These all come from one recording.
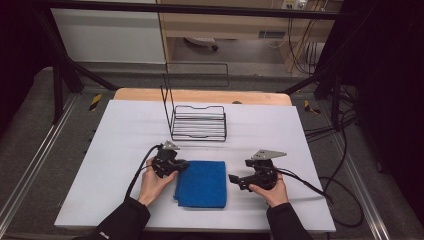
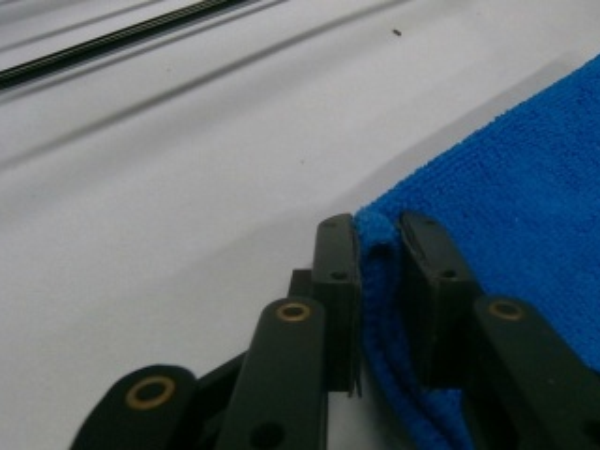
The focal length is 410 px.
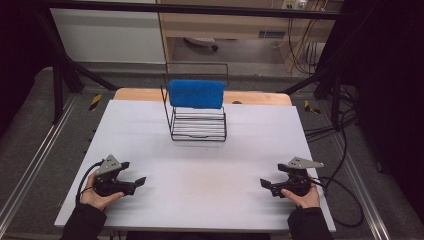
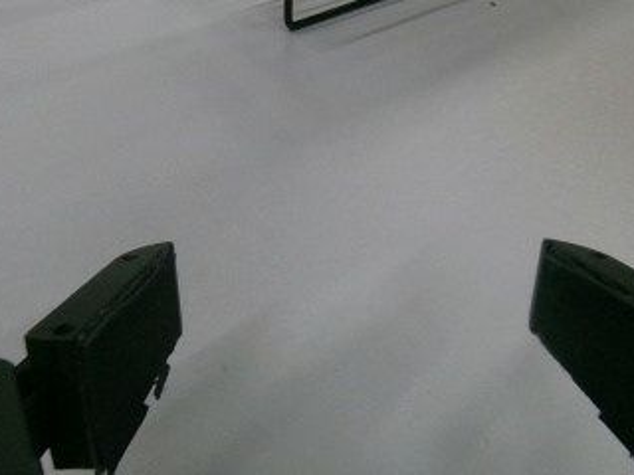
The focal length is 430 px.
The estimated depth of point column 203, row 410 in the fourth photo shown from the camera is 113 mm.
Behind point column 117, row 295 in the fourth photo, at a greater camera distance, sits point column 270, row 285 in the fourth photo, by 67 mm.
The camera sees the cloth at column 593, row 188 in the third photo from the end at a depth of 109 mm.
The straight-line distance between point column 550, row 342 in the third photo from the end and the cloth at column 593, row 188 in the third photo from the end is 75 mm.
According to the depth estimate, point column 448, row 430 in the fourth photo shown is 114 mm from the camera.
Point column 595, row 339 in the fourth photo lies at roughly 77 mm from the camera.
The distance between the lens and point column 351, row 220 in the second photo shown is 94 mm.
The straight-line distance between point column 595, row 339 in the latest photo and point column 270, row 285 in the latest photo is 88 mm.
